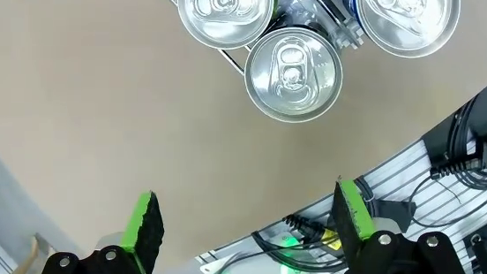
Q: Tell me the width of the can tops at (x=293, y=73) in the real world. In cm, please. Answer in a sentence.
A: The real width of the can tops at (x=293, y=73) is roughly 5.1 centimetres.
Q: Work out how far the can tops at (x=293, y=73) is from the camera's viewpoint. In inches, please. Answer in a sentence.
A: The can tops at (x=293, y=73) has a depth from the camera of 6.4 inches.
